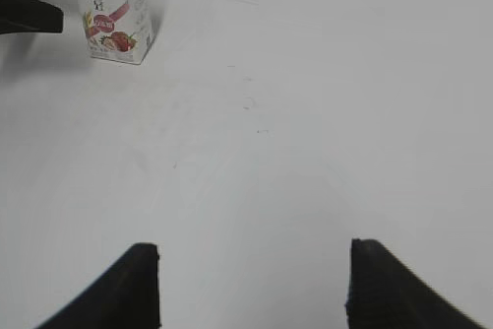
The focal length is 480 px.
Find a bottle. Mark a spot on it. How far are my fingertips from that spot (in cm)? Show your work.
Where the fingertips would meet: at (256, 276), depth ≈ 12.1 cm
Bottle: at (118, 11), depth ≈ 44.7 cm
Forward = object depth - fingertip depth = 44.7 - 12.1 = 32.6 cm
Right of the fingertips ≈ -13.0 cm
Down from the fingertips ≈ -17.6 cm
Straight-line distance = √(forward² + right² + down²) = √(32.6² + (-13.0)² + (-17.6)²) = 39.3 cm
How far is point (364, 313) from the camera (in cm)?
10.8
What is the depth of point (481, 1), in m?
0.607
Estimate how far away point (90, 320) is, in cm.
8.3
